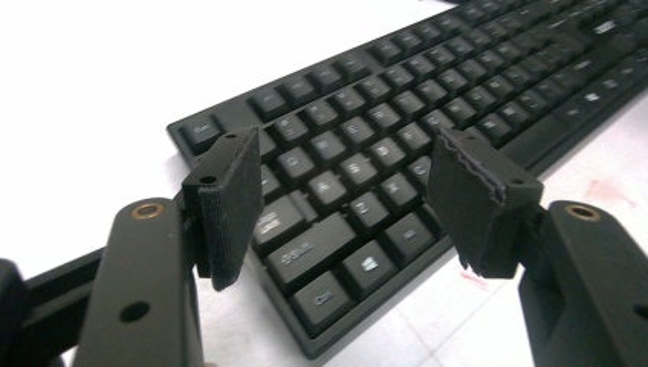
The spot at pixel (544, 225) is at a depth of 0.073 m.
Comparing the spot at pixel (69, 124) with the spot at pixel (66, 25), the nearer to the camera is the spot at pixel (69, 124).
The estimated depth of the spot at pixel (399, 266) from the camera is 0.143 m.
